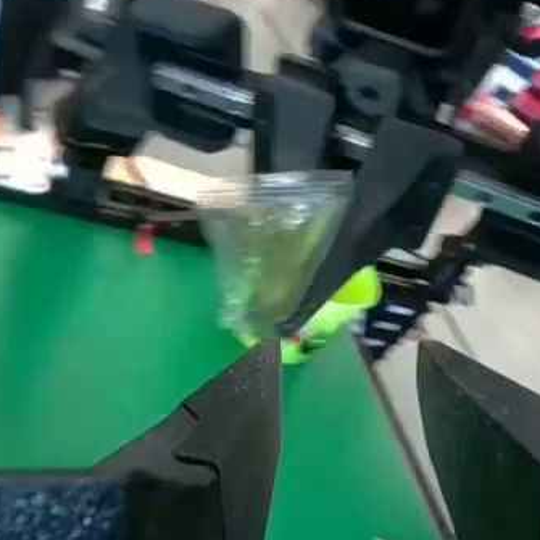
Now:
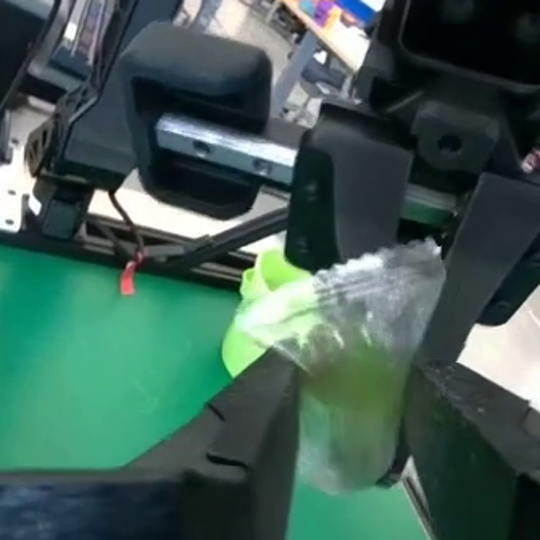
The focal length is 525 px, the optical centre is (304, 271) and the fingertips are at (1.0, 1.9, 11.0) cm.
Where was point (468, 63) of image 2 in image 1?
[388, 29]
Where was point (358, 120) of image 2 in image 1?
[307, 72]
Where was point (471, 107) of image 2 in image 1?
[387, 64]
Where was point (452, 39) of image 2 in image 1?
[375, 9]
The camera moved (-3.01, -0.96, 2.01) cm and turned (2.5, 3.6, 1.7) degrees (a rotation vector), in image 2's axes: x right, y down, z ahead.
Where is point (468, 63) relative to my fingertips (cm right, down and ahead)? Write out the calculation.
Match in image 1: (388, 29)
Lens distortion: small
Corrected for the turn = (388, 29) rotated by (-2.5, -3.6, -1.7) degrees = (347, 56)
Shift in x = 347 - 468 = -121 px
Pixels from centre = 347 - 304 = 43 px
Depth = (focal length * move right - pixels from centre * move ahead) / shift = (525 * (-3.01) - 43 * 2.01) / (-121) = (-1580.25 - 86.43) / (-121) = -1666.68 / (-121) = 13.8 cm
Right of the camera = (x - centre x) * depth / focal length = (468 - 304) * 13.8 / 525 = 4.3 cm
Down from the camera = (y - centre y) * depth / focal length = (63 - 271) * 13.8 / 525 = -5.5 cm
From the fingertips = (right, down, depth) - fingertips = (4.3, -5.5, 13.8) - (1.0, 1.9, 11.0) = (3.3, -7.4, 2.8) cm
Between the fingers? no
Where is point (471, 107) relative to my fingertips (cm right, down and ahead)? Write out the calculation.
Match in image 1: (387, 64)
Lens distortion: small
Corrected for the turn = (387, 64) rotated by (-2.5, -3.6, -1.7) degrees = (347, 90)
Shift in x = 347 - 471 = -124 px
Pixels from centre = 347 - 304 = 43 px
Depth = (focal length * move right - pixels from centre * move ahead) / shift = (525 * (-3.01) - 43 * 2.01) / (-124) = (-1580.25 - 86.43) / (-124) = -1666.68 / (-124) = 13.4 cm
Right of the camera = (x - centre x) * depth / focal length = (471 - 304) * 13.4 / 525 = 4.3 cm
Down from the camera = (y - centre y) * depth / focal length = (107 - 271) * 13.4 / 525 = -4.2 cm
From the fingertips = (right, down, depth) - fingertips = (4.3, -4.2, 13.4) - (1.0, 1.9, 11.0) = (3.3, -6.1, 2.4) cm
Between the fingers? no
